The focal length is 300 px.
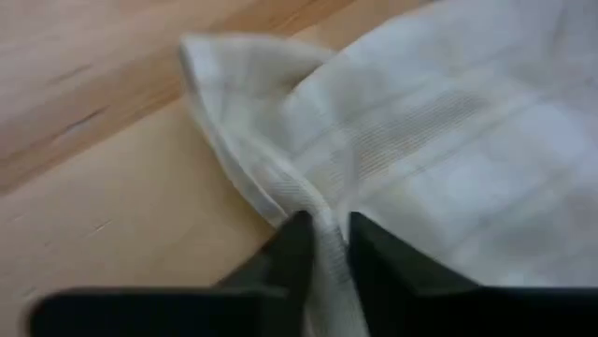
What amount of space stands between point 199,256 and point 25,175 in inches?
2.32

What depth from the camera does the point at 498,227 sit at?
120 mm

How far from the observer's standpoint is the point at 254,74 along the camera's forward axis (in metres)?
0.118

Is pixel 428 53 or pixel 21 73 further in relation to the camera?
pixel 428 53

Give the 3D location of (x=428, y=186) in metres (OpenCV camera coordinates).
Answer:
(0.050, 0.006, 0.119)

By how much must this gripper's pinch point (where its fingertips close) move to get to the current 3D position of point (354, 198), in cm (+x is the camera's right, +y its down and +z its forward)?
(1.0, -0.9, 0.5)

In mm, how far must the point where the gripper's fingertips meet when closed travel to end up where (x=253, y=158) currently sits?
36

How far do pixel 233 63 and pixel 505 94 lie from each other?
123mm

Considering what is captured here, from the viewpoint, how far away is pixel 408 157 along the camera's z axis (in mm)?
122

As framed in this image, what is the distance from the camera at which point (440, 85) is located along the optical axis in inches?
5.27

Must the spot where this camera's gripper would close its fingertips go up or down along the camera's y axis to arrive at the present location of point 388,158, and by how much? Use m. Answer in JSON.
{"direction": "up", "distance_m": 0.024}

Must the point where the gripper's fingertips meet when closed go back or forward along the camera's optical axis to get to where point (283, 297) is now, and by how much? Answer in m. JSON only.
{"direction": "back", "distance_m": 0.058}

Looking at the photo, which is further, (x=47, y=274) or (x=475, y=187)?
(x=475, y=187)

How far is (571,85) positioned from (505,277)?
0.339 ft

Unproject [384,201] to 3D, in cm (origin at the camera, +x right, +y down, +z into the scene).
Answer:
(3.2, 1.2, 11.6)

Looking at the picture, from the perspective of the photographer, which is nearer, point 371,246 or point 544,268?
point 371,246

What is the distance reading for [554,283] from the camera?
12.2 centimetres

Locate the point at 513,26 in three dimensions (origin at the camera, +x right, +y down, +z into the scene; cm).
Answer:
(10.5, -7.2, 14.8)

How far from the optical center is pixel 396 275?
0.210ft

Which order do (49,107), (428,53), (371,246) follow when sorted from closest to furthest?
1. (371,246)
2. (49,107)
3. (428,53)

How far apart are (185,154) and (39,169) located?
44 mm

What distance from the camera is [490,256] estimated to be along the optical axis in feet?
0.388

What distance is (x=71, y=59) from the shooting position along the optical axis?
0.372ft

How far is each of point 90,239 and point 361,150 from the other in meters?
0.097

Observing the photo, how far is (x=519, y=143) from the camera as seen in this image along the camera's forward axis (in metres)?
0.132

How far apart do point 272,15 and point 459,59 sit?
0.101 meters

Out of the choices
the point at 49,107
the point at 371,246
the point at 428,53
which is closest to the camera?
the point at 371,246
